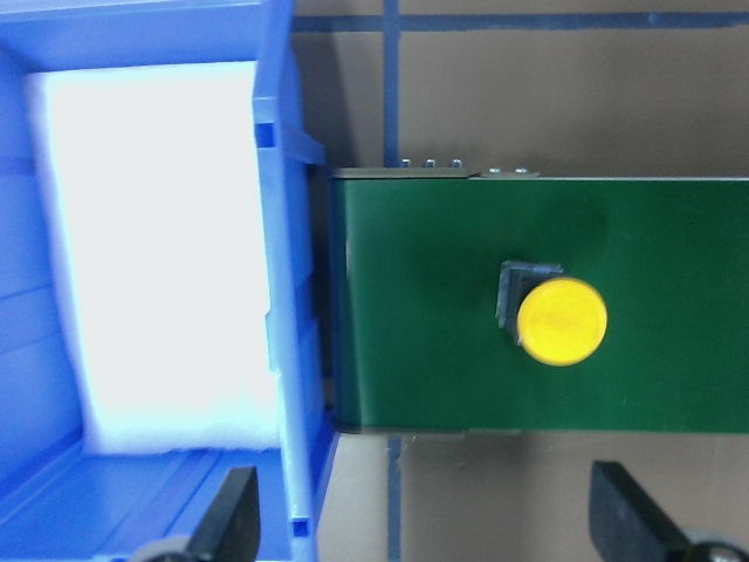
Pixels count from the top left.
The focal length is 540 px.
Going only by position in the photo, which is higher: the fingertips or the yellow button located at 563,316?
the yellow button located at 563,316
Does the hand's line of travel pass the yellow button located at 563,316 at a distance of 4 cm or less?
no
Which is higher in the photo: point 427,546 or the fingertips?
the fingertips
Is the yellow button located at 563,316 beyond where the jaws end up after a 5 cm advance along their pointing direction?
yes
